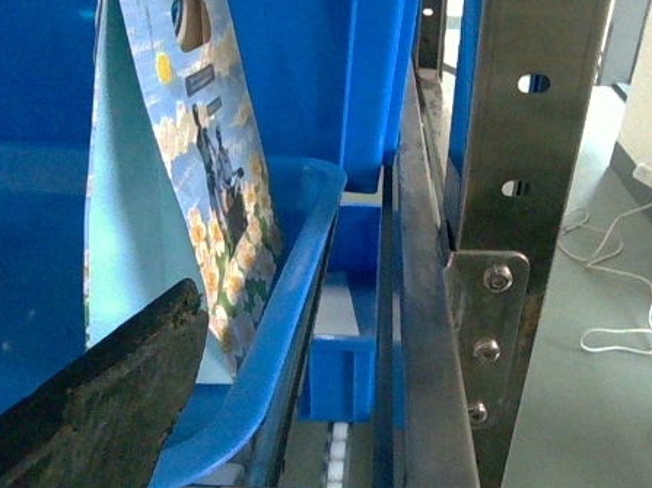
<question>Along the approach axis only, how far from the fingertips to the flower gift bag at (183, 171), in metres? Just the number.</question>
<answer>0.094</answer>
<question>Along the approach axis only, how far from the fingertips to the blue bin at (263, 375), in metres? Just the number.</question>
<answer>0.057</answer>
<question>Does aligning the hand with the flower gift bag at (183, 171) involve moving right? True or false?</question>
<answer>false</answer>
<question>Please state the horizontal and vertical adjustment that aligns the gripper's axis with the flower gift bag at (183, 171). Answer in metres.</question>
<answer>0.083 to the left, 0.029 down</answer>
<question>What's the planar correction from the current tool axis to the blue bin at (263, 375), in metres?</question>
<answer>0.054 to the left, 0.086 down</answer>
